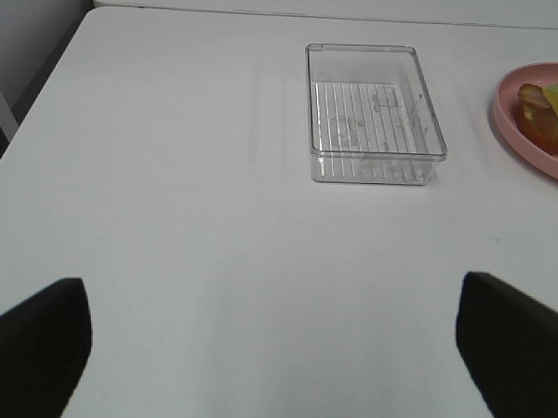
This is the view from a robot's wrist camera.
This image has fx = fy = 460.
Q1. How far into the scene is point (41, 234), counting from the camera? Use mm.
A1. 420 millimetres, roughly.

Q2. How far into the scene is point (442, 174), counting from the camera? Use mm.
A2. 490 millimetres, roughly.

Q3. How far into the scene is point (82, 6), counting from the camera? Use mm.
A3. 725 millimetres, roughly.

Q4. How far into the scene is point (546, 350), counting from the camera? Use mm.
A4. 90 millimetres, roughly.

Q5. How far into the scene is point (417, 77), counting from the camera? Use mm.
A5. 528 millimetres, roughly.

Q6. How far into the scene is point (202, 241), counting from the camera? Use mm.
A6. 423 millimetres, roughly.

